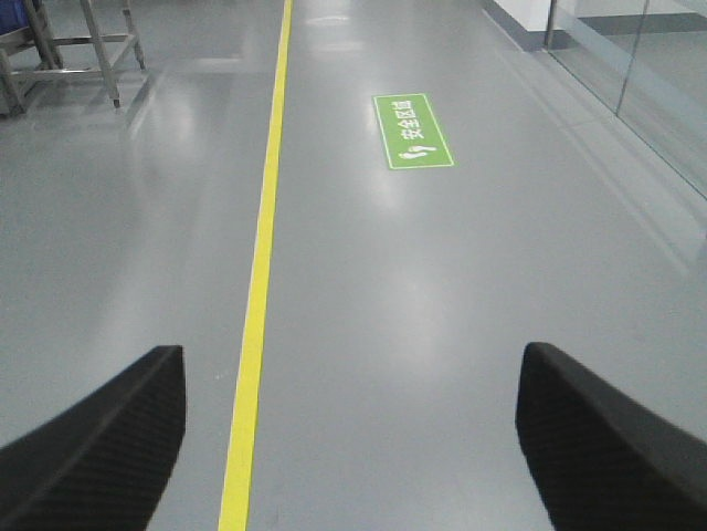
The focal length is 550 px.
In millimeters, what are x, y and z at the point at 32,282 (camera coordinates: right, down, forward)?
(-995, 107, 1709)

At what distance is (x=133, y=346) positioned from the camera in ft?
4.87

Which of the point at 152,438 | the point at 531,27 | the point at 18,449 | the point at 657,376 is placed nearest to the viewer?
the point at 18,449

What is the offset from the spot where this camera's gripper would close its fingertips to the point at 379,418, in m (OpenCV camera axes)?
(0.061, 0.371, 1.167)

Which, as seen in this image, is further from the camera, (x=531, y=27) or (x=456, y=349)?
(x=531, y=27)

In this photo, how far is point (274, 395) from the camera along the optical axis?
1347mm

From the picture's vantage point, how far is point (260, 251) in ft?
5.94

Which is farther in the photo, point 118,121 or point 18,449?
point 118,121

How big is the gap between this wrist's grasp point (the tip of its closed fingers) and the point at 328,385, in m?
1.29

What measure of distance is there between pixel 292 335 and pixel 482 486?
617 millimetres

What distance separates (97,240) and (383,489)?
129.8cm

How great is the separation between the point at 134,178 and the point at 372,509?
1646mm

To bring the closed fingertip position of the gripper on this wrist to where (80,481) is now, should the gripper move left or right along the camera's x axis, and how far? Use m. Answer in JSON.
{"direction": "left", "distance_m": 0.038}

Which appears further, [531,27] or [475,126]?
[531,27]

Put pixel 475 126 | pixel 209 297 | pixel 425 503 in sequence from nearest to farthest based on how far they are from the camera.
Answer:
1. pixel 425 503
2. pixel 209 297
3. pixel 475 126

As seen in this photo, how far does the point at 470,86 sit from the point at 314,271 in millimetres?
1681

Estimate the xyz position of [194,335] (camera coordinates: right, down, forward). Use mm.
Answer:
(-438, 243, 1514)

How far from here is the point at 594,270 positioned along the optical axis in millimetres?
1706

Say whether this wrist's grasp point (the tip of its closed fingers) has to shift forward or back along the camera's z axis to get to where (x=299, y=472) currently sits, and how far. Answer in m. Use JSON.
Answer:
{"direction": "forward", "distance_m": 1.064}

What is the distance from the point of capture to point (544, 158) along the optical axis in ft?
7.47

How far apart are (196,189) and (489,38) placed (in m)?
2.34

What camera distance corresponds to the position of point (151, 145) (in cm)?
244.2

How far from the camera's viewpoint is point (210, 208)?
2.02 meters

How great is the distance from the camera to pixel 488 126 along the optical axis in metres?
2.52

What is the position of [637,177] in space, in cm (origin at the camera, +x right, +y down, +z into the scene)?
(110.4, -27.4, 213.9)

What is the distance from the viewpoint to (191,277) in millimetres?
1712

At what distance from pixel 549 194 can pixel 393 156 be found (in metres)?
0.65
